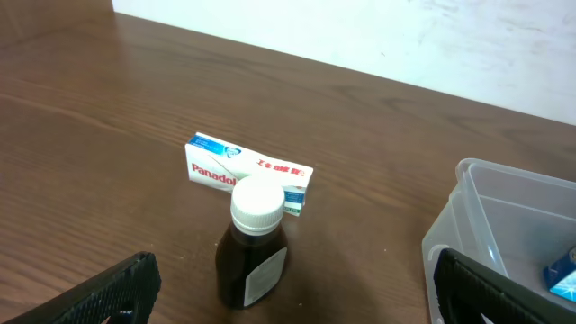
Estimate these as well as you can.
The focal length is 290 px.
Query: Quick one: depth of the bottle? I need it in meters. Just the number.
Result: 0.171
Query: Which way is the bottle from the fingertips, left or right, and how far? I need it in meters.
Result: left by 0.021
